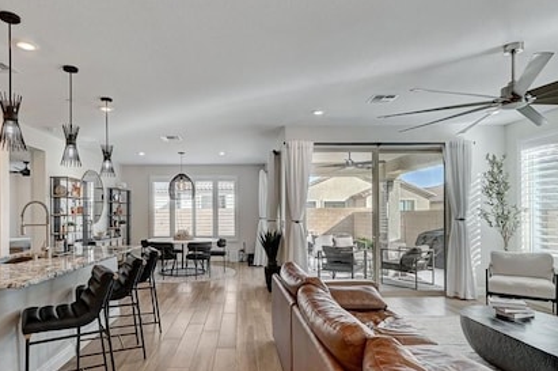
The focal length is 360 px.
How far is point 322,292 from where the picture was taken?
7.87 ft

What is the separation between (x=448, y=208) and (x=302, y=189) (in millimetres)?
2392

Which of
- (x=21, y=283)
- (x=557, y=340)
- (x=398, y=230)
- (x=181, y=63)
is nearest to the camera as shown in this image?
(x=21, y=283)

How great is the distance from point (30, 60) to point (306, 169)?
3.93 m

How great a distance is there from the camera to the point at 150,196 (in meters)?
9.80

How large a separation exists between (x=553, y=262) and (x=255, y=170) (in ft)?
22.2

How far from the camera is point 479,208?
6.26m

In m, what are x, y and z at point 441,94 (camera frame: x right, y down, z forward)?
(1.91, -1.06, 4.66)

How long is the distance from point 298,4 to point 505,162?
17.0 ft

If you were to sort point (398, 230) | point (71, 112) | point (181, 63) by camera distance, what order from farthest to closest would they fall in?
point (398, 230) → point (71, 112) → point (181, 63)

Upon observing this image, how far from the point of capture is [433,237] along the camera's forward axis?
20.4 ft

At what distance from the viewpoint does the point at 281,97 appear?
14.6 feet

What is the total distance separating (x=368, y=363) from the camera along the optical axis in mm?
1325

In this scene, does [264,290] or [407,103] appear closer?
[407,103]

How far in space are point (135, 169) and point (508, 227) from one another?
8524mm

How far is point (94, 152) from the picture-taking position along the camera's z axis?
303 inches

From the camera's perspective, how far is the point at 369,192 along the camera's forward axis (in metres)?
6.24

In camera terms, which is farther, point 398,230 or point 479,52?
point 398,230

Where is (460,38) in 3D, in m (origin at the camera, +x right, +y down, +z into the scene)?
(1.42, -1.15, 3.16)

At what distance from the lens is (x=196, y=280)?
23.1 feet

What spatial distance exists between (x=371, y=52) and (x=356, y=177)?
3.19 metres

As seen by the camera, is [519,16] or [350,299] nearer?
[519,16]

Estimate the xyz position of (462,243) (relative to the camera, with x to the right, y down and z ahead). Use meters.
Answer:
(2.83, 0.94, 6.00)
